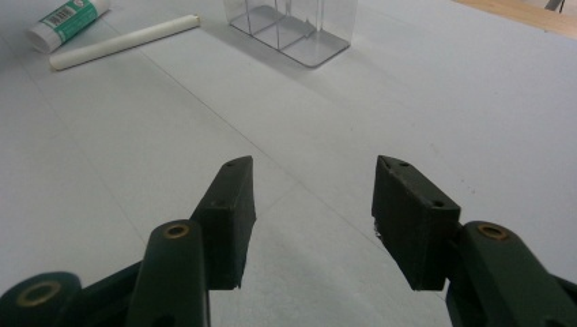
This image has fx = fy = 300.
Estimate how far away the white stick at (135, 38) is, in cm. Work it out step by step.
Actual size: about 14.2 cm
Opposite edges: (51, 64), (198, 20)
Size in pixels = sqrt((198 - 51)^2 + (64 - 20)^2) = 153 px
Depth = focal length * actual size / size in pixels = 300 * 14.2 / 153 = 27.8 cm
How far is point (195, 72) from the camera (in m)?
0.27
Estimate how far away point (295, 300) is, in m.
0.15
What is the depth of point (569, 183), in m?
0.18
